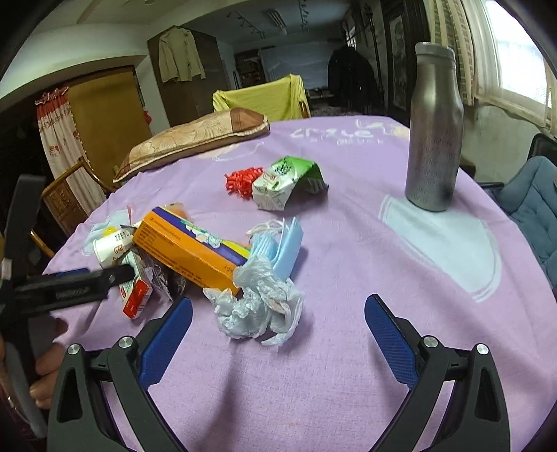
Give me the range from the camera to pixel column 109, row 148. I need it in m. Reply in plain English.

About 1.45m from the camera.

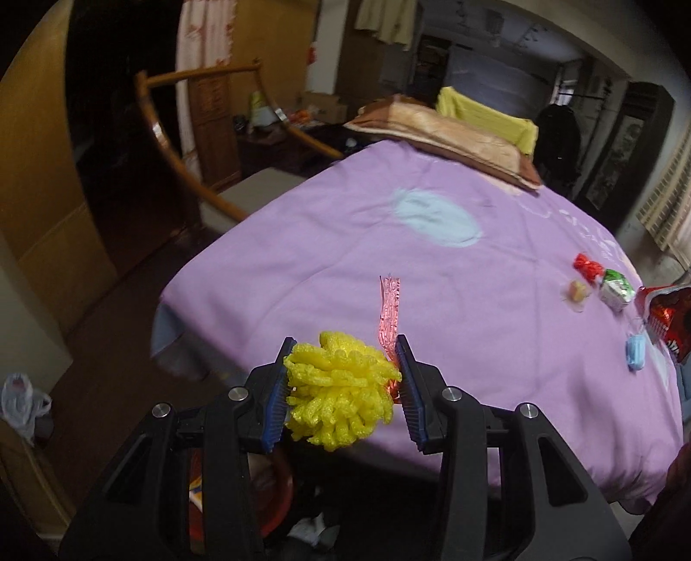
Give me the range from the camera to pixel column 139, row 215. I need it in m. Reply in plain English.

About 1.42m from the camera.

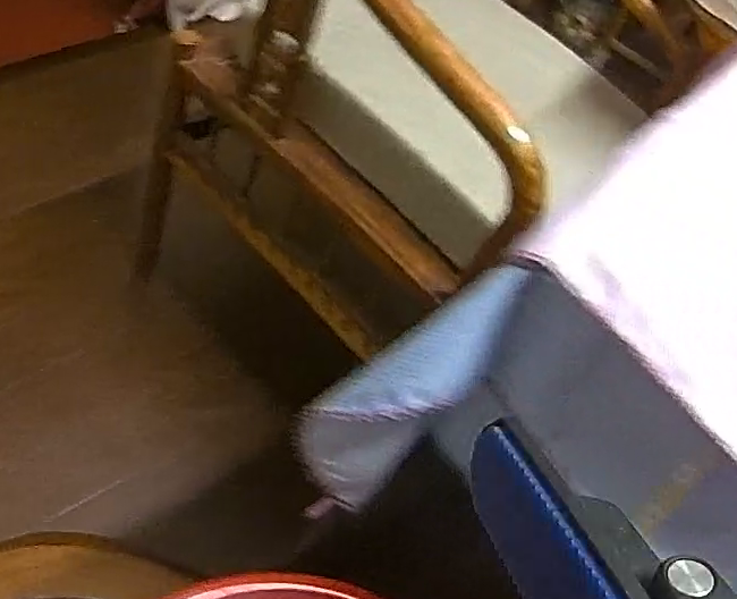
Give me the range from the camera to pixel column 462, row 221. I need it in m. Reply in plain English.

About 0.64m from the camera.

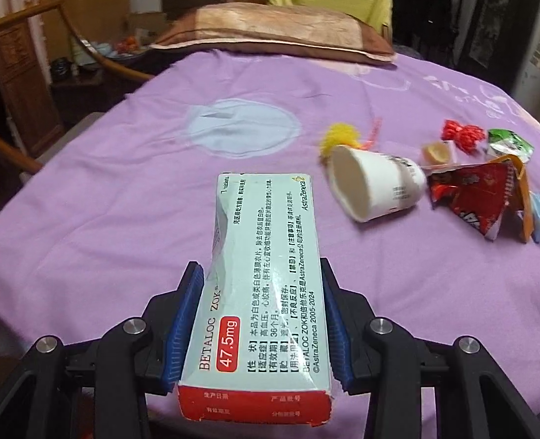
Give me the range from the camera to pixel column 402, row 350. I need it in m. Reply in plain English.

About 0.07m from the camera.

